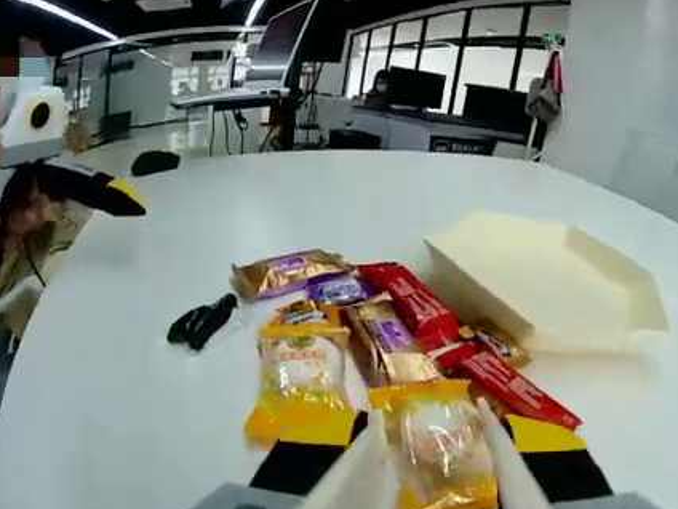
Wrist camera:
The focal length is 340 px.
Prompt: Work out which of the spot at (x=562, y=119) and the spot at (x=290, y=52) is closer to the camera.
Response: The spot at (x=290, y=52)

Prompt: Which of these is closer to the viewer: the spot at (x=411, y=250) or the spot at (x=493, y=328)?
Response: The spot at (x=493, y=328)

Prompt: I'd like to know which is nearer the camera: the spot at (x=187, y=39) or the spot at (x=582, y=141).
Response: The spot at (x=582, y=141)

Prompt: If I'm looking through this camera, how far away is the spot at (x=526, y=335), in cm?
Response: 16.4 cm

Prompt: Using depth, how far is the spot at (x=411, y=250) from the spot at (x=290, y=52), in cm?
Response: 60.8 cm

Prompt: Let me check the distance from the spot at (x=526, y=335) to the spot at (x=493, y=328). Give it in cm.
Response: 2.5 cm

